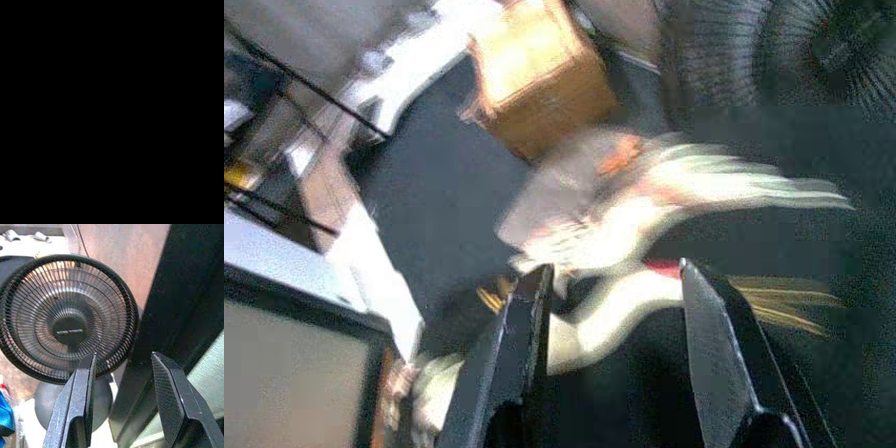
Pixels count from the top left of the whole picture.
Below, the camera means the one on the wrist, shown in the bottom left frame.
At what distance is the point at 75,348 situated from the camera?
499 mm

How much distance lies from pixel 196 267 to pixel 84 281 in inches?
10.24

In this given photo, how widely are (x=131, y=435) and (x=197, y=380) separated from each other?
335 mm

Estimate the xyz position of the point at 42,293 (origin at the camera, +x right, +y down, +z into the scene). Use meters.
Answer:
(-0.158, -0.096, 0.423)

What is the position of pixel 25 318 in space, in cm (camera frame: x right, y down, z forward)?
(-20.6, -4.1, 44.2)

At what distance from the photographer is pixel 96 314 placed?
1.538ft

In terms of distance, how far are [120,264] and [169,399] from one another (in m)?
0.59

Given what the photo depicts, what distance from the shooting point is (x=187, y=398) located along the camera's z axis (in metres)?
0.07

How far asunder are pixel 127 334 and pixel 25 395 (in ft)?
1.90

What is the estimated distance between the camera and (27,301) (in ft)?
1.39

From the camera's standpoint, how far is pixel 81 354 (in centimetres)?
51.5

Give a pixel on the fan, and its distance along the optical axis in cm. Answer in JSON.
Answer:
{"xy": [66, 317], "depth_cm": 45.5}

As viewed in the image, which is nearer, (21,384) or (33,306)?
(33,306)

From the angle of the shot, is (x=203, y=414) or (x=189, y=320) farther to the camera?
(x=189, y=320)

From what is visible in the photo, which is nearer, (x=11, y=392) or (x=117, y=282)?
(x=117, y=282)

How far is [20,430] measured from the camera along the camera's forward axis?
69.1cm

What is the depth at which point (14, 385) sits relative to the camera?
32.79 inches

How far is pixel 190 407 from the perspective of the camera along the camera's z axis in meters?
0.07
